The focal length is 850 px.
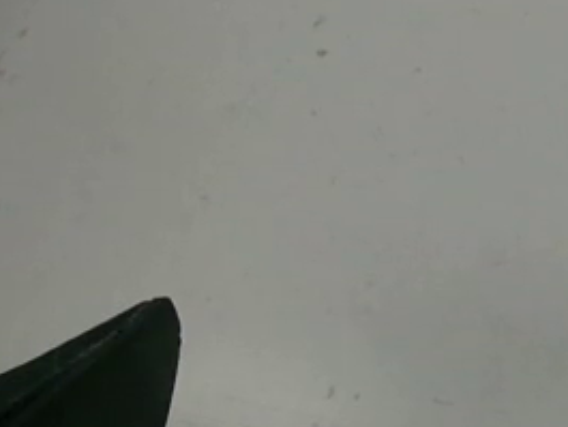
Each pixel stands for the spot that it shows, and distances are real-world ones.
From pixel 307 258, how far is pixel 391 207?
5.9cm

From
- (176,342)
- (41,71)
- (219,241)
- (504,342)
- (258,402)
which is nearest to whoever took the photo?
(176,342)

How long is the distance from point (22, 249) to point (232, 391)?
7.62 inches

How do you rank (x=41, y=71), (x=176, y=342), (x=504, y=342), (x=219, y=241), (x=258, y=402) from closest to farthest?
(x=176, y=342) < (x=504, y=342) < (x=258, y=402) < (x=219, y=241) < (x=41, y=71)

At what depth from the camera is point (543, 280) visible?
0.451m

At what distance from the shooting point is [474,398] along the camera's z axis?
17.27 inches

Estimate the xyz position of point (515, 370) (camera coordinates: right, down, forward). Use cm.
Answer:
(12.3, 8.4, 43.7)

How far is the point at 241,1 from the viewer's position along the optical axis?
62.7cm

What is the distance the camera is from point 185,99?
23.79 inches

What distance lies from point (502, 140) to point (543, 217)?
5.8 centimetres

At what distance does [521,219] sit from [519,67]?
0.106m

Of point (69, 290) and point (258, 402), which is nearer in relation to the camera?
point (258, 402)

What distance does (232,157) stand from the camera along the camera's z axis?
567 millimetres

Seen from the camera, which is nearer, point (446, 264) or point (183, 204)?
point (446, 264)

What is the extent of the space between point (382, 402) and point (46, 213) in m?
0.278

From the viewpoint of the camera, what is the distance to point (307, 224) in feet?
1.718

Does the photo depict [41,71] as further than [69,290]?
Yes

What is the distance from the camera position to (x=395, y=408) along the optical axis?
1.485 feet

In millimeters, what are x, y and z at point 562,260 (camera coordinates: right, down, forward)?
(154, 26, 452)

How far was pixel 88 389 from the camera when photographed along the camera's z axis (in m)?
0.115

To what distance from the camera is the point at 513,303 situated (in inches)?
17.80

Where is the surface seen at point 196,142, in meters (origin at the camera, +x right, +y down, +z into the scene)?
(-0.057, -0.047, 0.584)

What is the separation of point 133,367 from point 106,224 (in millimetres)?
460
